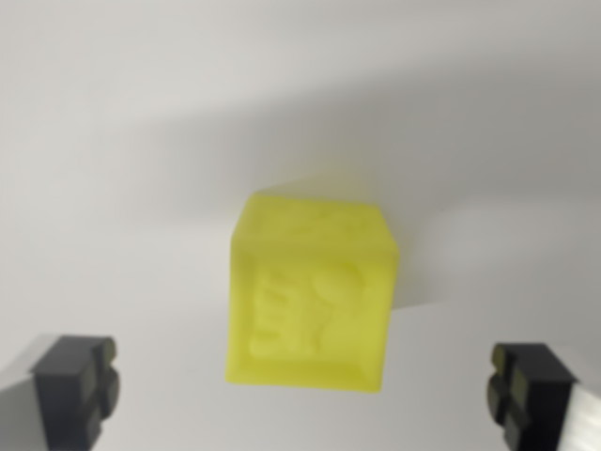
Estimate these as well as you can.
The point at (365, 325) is 2.2 in above the table.
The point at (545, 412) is 4.6 in above the table.
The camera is 7.7 in above the table.
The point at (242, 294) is 2.3 in above the table.
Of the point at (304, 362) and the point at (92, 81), the point at (304, 362) is higher.
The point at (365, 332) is 2.2 in above the table.
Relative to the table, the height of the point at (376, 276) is 2.2 in.
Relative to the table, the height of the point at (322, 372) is 2.3 in.
